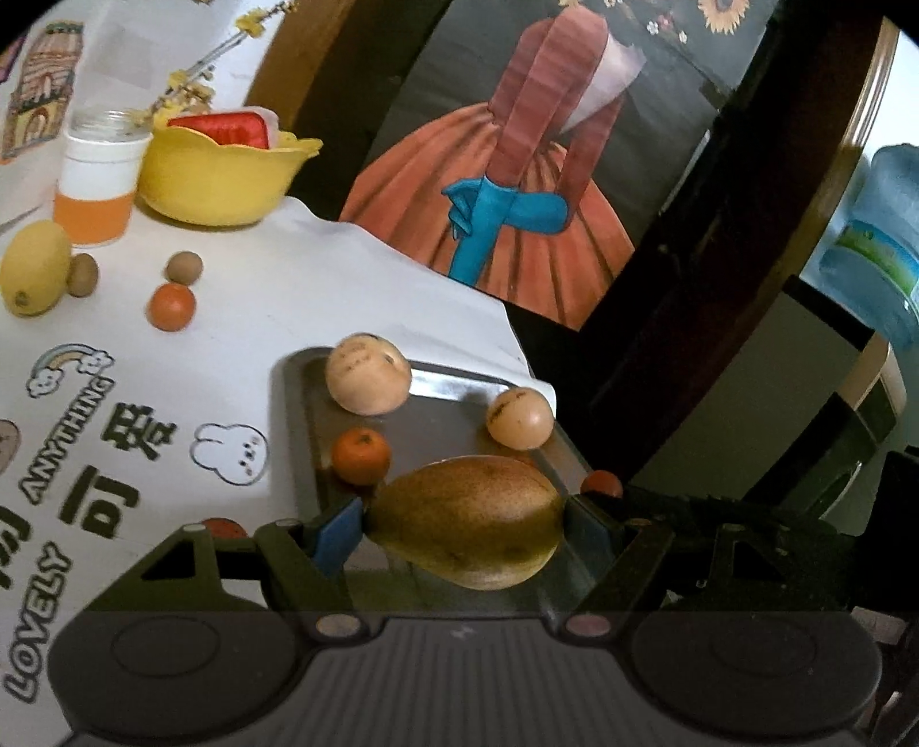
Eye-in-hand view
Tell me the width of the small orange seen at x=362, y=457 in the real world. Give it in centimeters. 3 centimeters
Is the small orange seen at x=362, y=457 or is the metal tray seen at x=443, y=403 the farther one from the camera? the metal tray
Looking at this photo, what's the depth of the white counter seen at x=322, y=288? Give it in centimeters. 36 centimeters
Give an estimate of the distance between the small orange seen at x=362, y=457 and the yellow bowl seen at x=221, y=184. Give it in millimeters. 291 millimeters
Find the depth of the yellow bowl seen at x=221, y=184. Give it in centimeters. 30 centimeters
